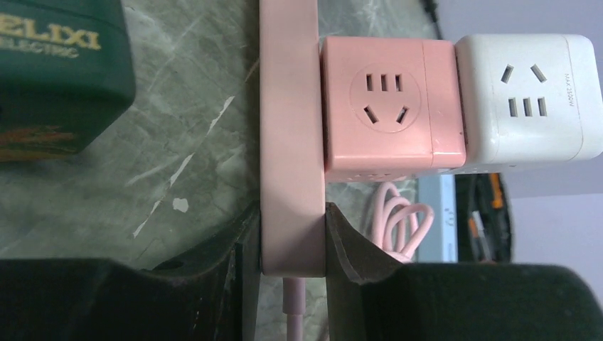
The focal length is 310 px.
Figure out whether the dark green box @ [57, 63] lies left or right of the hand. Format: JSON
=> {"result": "left"}
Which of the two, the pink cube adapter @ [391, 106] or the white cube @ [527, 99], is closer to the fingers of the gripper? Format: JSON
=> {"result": "pink cube adapter"}
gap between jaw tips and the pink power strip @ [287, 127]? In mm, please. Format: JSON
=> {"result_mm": 41}
